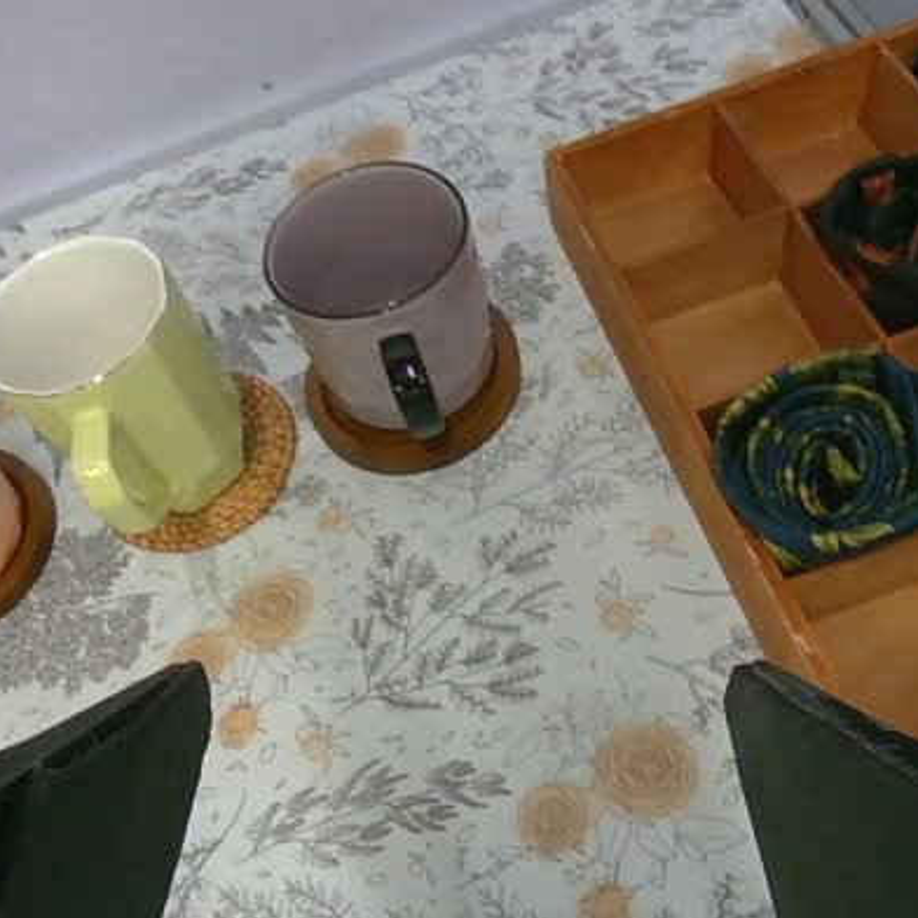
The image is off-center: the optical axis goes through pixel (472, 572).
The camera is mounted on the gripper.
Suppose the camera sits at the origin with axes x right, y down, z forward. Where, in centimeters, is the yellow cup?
(-16.4, -10.0, 39.4)
